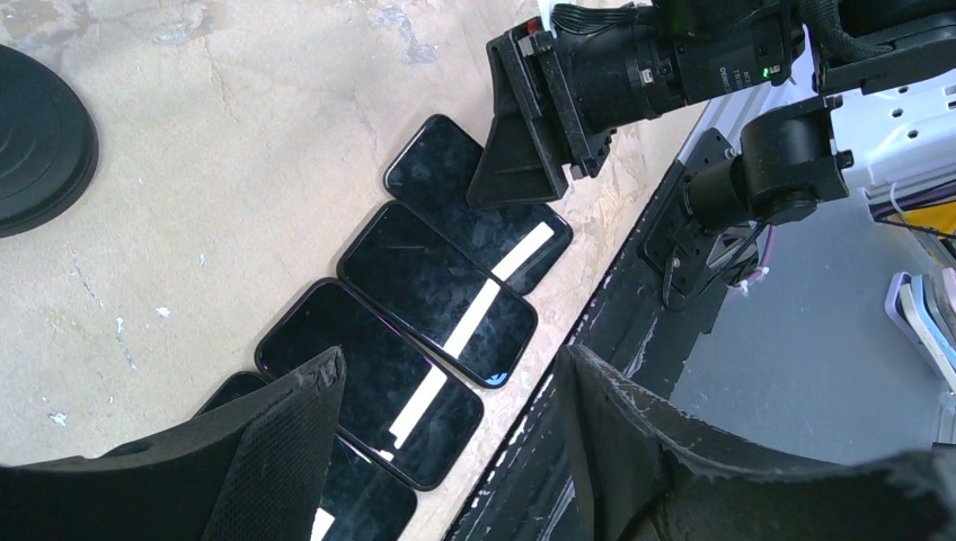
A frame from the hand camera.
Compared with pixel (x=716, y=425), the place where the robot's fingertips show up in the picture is higher.
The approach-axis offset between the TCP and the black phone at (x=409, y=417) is 67 millimetres.
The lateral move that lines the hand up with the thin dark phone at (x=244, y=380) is 136 millimetres to the left.
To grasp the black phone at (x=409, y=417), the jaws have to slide left.
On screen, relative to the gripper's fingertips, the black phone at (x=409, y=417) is lower.
